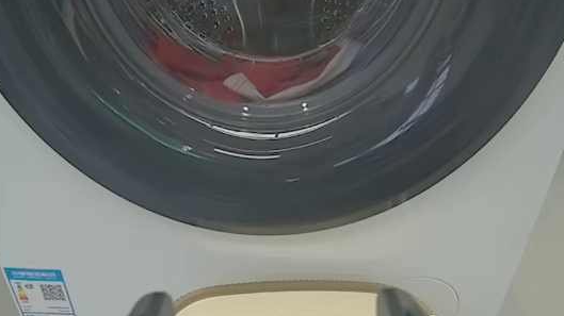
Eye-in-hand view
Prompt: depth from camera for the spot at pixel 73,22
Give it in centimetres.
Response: 43.3 centimetres.

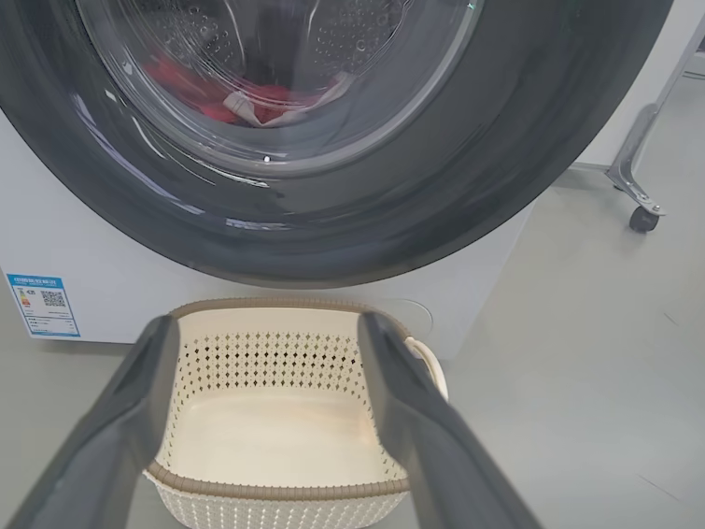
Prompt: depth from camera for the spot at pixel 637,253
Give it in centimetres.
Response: 105.4 centimetres.

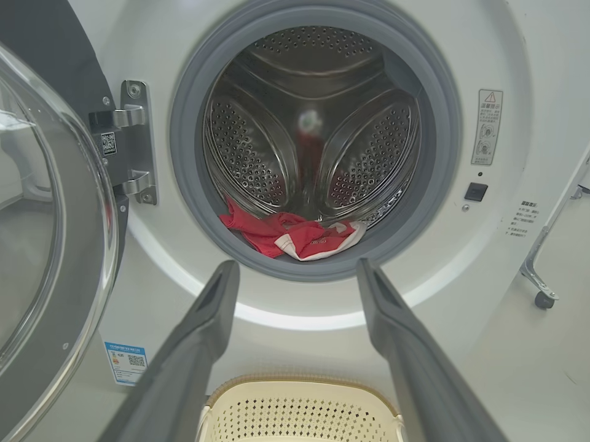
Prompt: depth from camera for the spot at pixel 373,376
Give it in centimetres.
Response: 46.8 centimetres.

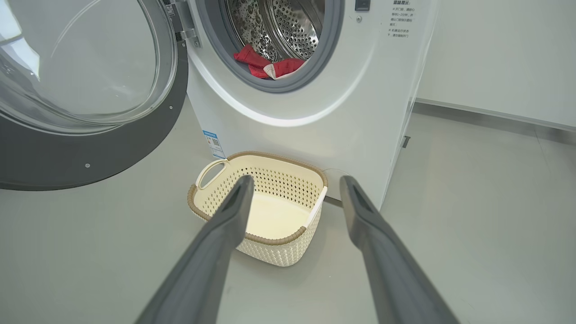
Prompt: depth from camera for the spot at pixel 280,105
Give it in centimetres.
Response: 51.8 centimetres.

